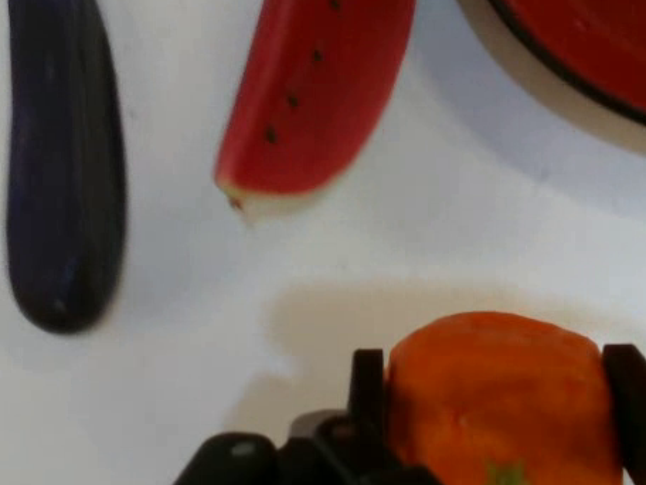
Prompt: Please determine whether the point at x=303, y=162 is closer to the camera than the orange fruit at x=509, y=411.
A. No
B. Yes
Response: A.

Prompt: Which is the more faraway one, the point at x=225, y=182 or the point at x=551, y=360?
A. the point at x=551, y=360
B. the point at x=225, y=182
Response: B.

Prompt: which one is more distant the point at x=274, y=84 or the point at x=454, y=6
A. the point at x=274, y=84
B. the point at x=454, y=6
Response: B.

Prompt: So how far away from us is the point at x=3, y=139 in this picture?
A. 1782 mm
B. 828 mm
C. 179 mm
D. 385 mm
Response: D.

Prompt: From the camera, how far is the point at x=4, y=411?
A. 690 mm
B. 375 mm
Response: B.

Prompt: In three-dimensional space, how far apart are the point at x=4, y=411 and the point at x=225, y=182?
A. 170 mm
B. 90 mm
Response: A.

